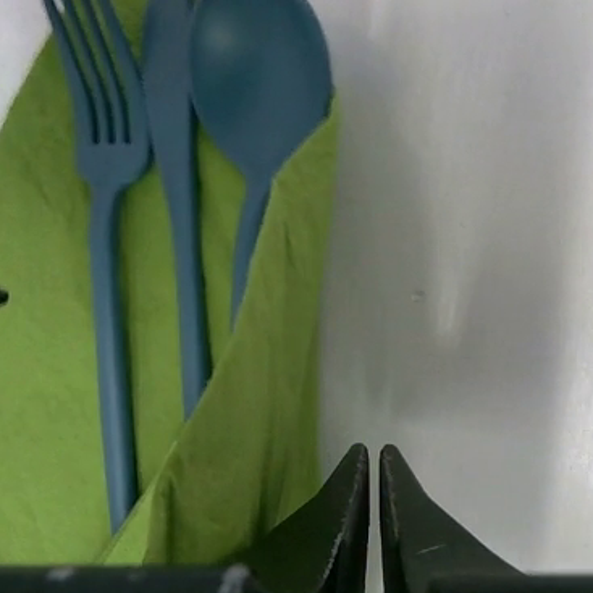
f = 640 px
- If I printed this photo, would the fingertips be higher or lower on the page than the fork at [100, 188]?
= Lower.
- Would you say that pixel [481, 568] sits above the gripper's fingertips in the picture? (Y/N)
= N.
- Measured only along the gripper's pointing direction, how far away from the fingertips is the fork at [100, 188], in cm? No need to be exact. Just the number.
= 6
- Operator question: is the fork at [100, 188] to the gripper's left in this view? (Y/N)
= Y.
